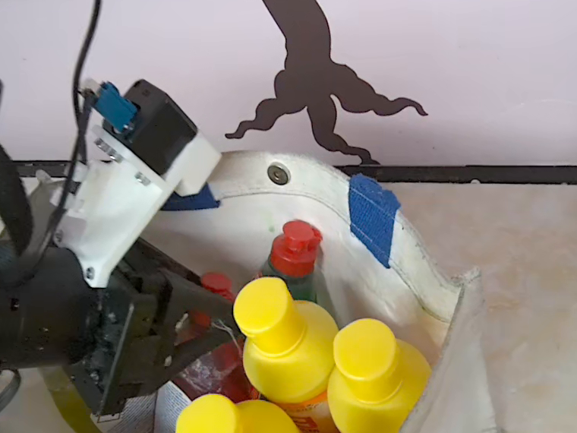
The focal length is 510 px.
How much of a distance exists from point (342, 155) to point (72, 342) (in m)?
0.426

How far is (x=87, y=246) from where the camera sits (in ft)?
0.949

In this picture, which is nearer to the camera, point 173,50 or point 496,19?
point 496,19

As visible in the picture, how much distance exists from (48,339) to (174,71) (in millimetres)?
422

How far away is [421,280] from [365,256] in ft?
0.225

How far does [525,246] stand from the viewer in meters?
0.479

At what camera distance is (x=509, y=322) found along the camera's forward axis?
438mm

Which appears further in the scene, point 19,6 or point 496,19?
point 19,6

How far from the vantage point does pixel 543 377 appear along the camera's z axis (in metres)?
0.398

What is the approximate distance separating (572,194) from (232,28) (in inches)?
15.20

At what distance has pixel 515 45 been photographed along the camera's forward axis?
48.6 centimetres

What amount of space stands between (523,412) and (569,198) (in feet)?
0.731

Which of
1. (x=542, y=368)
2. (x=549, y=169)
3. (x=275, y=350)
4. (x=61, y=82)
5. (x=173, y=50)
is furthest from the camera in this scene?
(x=61, y=82)

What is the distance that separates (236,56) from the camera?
59.8cm

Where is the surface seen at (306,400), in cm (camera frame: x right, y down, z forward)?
(1.0, 9.0, 26.0)

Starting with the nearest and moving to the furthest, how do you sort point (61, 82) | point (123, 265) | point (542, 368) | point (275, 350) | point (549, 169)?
point (275, 350)
point (123, 265)
point (542, 368)
point (549, 169)
point (61, 82)

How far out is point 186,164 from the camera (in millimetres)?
283

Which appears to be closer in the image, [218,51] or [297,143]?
[218,51]

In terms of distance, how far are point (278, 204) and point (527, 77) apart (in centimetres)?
31.0

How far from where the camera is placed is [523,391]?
1.300 feet

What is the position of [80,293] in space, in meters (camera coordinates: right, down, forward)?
(-0.107, 0.040, 0.284)

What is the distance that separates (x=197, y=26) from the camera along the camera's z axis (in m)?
0.587

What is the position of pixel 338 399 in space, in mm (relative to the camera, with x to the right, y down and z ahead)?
(24, 82, 235)
